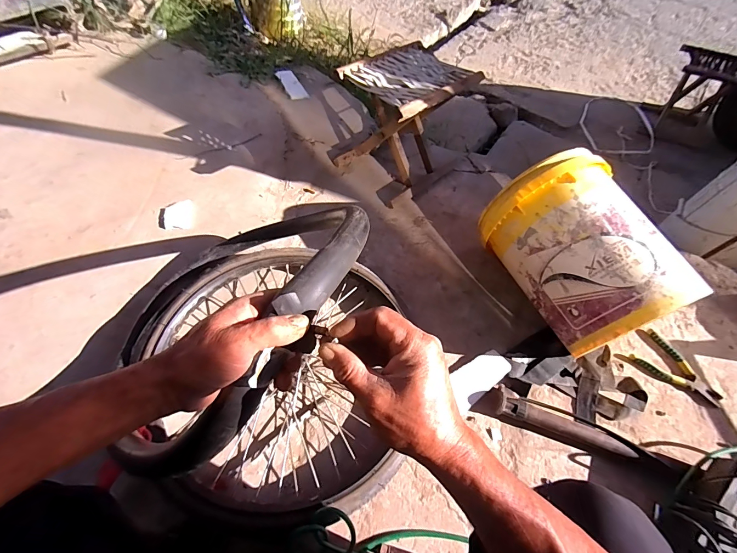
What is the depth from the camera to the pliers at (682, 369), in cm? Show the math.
Edge pixels: (643, 329), (721, 407)
Actual span parallel to the image plane ≈ 24.6 cm
Span in pixels = sqrt((721 - 643)^2 + (407 - 329)^2) = 110 px
Focal length ≈ 340 px
Distance = focal length * actual span / span in pixels = 340 * 24.6 / 110 = 76.0 cm
